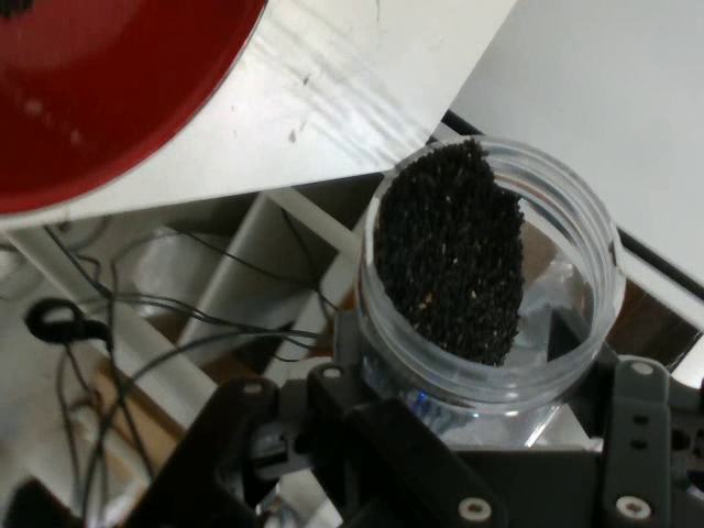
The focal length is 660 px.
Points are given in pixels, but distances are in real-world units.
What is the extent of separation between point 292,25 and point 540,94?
0.58 m

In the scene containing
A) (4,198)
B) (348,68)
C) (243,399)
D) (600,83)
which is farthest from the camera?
(600,83)

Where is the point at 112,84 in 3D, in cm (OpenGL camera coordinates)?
(-8.6, 6.4, -24.1)

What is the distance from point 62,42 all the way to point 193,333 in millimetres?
1157

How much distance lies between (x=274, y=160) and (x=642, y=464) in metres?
0.38

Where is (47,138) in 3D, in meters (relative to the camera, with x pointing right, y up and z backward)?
(-0.102, 0.042, -0.225)

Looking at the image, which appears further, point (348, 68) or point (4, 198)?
point (348, 68)

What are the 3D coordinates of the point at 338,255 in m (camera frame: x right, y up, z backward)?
(-0.026, 0.013, -1.171)

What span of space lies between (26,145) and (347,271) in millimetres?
951

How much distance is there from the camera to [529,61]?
0.87 meters

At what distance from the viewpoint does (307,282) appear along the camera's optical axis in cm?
165.7

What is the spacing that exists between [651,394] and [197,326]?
127.3 centimetres

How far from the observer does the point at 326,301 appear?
118.0cm

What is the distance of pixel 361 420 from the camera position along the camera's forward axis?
11.7 cm

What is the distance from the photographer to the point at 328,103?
1.536ft

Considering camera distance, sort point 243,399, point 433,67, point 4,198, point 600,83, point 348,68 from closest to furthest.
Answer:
1. point 243,399
2. point 4,198
3. point 348,68
4. point 433,67
5. point 600,83

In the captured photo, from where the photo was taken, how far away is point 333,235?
112.8cm

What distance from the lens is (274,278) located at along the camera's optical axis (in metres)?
1.48

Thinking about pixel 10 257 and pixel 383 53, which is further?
pixel 10 257

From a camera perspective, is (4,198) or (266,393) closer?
(266,393)

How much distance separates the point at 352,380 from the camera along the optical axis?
14.1 cm

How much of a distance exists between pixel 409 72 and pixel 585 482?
47.9 centimetres

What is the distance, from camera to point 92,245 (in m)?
1.25
